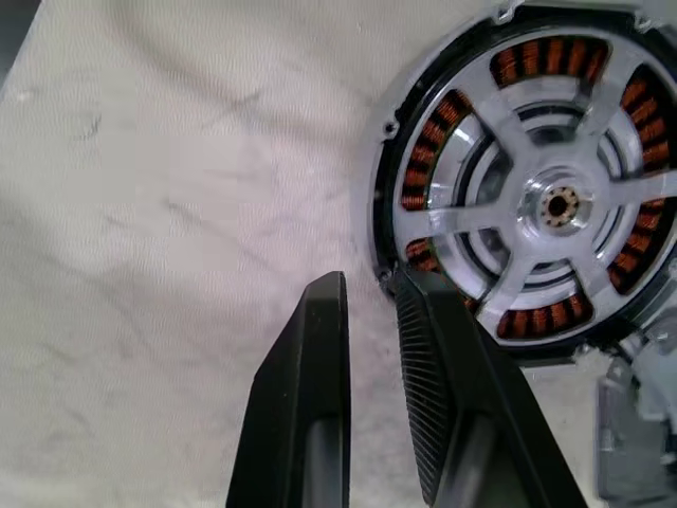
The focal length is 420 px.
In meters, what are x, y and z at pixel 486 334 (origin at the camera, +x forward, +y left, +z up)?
(0.070, -0.026, -0.014)

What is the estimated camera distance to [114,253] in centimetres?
13.1

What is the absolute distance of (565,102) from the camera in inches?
4.56

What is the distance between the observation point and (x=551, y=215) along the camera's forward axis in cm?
12.1

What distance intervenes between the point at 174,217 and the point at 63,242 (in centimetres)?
3.5

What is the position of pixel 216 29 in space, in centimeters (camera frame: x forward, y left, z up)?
(11.9, 3.3, 6.4)

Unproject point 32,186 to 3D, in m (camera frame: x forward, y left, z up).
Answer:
(0.124, 0.090, 0.020)

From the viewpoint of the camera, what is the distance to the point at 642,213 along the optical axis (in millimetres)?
130

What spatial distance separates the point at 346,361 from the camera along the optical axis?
0.07m

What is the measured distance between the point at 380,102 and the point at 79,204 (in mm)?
96

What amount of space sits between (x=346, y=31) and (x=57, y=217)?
10.3 centimetres

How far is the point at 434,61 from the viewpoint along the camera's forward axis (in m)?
0.12

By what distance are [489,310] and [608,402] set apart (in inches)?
2.47

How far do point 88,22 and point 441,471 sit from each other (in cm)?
13.9

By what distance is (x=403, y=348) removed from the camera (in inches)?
3.42

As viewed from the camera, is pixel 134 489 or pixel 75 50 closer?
pixel 75 50

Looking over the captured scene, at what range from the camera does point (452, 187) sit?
123 mm

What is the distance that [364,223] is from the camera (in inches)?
5.21
